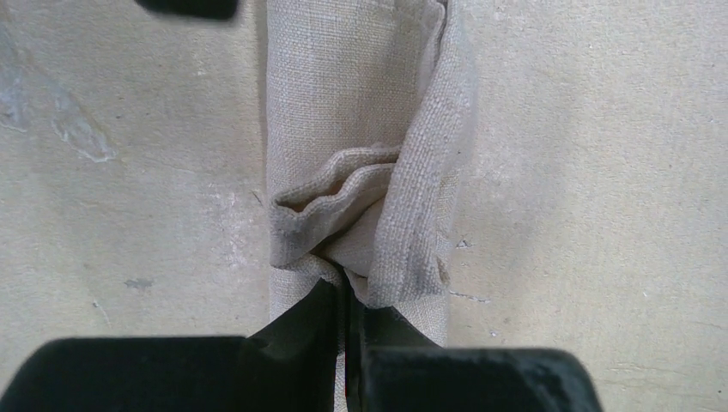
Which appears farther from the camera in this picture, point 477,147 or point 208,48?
point 477,147

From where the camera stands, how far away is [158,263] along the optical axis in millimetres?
149

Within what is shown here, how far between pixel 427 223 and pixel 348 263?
38mm

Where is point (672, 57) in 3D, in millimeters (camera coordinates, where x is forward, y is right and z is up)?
(139, 115, 58)

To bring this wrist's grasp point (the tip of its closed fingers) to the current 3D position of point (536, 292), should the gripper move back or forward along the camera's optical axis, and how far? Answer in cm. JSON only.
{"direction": "forward", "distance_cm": 2.4}

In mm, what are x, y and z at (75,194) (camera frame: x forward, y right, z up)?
(136, -110, 6)

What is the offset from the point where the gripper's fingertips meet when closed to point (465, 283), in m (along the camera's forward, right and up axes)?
(0.018, 0.051, -0.009)

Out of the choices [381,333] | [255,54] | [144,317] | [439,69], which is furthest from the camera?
[144,317]

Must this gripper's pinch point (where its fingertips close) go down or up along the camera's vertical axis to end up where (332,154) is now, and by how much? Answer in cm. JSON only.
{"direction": "up", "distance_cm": 4.5}

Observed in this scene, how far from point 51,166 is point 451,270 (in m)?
0.160

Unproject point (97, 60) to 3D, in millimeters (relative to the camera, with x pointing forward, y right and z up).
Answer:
(121, -90, 49)

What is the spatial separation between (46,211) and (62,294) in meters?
0.037

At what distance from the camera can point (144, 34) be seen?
12.0 centimetres

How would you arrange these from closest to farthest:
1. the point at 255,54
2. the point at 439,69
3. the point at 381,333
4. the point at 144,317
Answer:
the point at 381,333, the point at 439,69, the point at 255,54, the point at 144,317

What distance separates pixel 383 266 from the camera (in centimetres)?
9.9

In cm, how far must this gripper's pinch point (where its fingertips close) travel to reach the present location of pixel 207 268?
5.9

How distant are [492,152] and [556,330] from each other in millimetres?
100

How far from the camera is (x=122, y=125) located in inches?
5.08

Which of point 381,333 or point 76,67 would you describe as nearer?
point 381,333

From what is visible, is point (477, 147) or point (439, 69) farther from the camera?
point (477, 147)

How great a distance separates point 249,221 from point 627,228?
16.5 cm

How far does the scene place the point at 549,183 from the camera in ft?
0.502

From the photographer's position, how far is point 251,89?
12.9cm

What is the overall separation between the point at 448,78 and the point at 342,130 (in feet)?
0.140

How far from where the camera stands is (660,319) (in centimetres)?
18.6

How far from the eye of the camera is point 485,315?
17.4cm

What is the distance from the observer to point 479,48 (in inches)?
5.17
